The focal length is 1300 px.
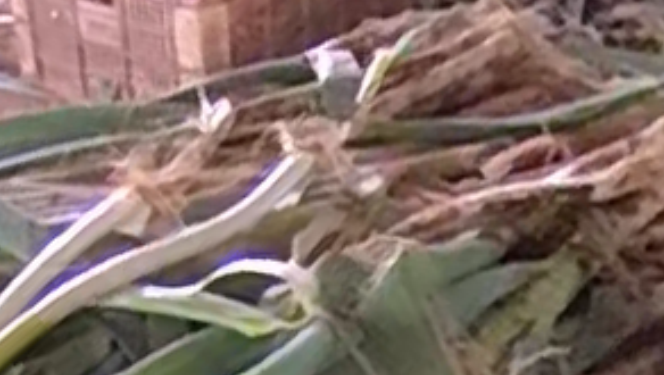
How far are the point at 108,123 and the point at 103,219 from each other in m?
0.24

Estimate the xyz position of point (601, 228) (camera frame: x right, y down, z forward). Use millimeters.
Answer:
(171, 26, 834)

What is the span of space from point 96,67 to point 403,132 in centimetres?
81.1

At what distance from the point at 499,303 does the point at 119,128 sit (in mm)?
352

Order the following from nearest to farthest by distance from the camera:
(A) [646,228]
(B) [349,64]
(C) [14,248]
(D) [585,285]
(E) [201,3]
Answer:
(C) [14,248]
(D) [585,285]
(A) [646,228]
(B) [349,64]
(E) [201,3]

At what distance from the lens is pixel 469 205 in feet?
2.61

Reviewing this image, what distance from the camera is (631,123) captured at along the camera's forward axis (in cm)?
102.1

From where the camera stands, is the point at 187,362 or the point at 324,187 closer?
the point at 187,362

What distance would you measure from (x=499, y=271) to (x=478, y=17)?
41.0 cm

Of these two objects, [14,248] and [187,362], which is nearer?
[187,362]

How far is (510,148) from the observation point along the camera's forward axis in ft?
3.19

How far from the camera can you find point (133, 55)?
5.512ft

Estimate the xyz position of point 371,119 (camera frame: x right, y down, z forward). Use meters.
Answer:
(0.031, -0.053, 1.010)

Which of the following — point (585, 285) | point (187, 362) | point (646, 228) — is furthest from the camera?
point (646, 228)

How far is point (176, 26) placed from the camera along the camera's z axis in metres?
1.64

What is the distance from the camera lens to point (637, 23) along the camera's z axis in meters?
1.99

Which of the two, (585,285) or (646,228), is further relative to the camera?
(646,228)

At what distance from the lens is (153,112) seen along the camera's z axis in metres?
1.00

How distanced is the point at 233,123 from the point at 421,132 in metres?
0.17

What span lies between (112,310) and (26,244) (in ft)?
0.23

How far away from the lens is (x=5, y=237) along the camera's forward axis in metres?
0.75

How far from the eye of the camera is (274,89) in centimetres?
102.9

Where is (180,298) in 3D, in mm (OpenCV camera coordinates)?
(-82, 61, 705)
